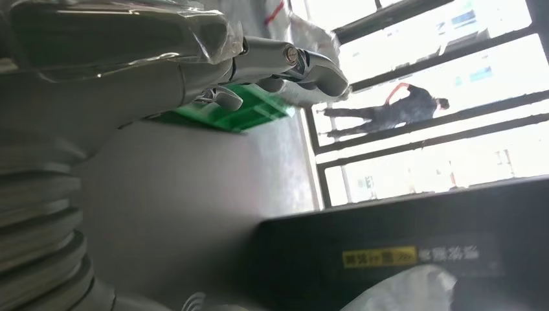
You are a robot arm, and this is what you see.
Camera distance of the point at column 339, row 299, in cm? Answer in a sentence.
Measured from the camera, the point at column 339, row 299 is 32.2 centimeters away.
